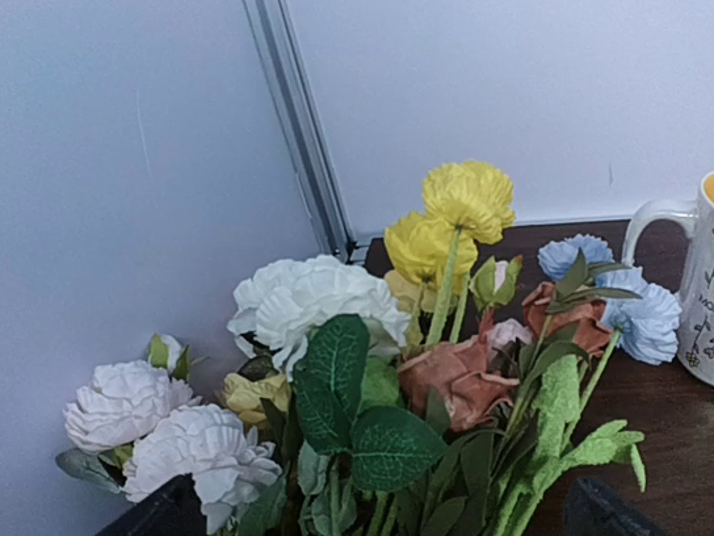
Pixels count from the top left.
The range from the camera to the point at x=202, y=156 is 31.2 cm.
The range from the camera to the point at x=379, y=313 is 20.8 cm.
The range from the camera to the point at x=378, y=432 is 15.1 cm.
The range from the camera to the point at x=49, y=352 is 18.0 cm.
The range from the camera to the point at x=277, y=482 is 17.0 cm.
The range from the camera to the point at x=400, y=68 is 40.3 cm.
